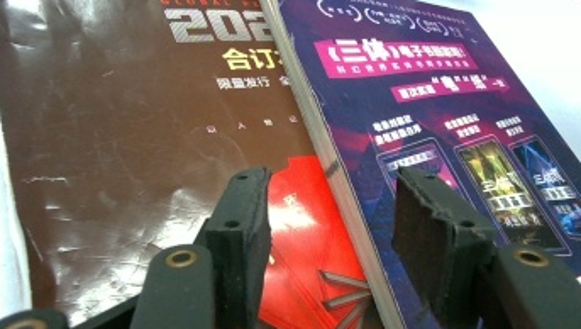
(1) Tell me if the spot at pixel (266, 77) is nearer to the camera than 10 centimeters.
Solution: no
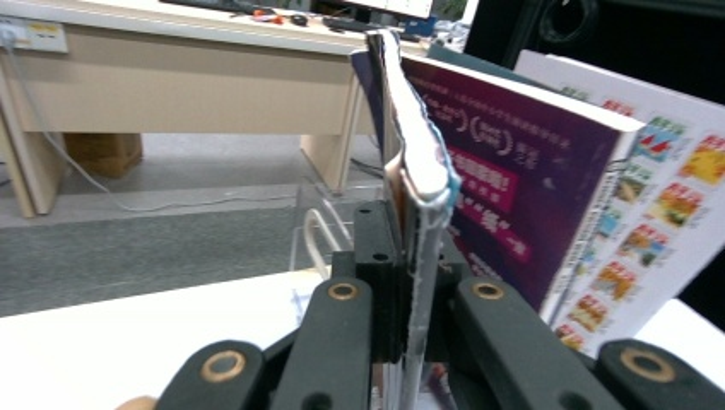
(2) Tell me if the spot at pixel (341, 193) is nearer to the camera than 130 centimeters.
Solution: no
